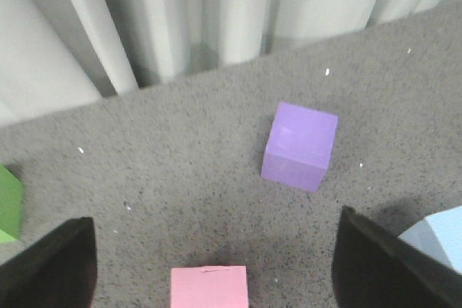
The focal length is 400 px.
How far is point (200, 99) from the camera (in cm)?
47.5
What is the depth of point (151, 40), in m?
0.455
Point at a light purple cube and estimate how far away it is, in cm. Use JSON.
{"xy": [300, 145], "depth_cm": 37.9}
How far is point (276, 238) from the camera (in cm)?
40.0
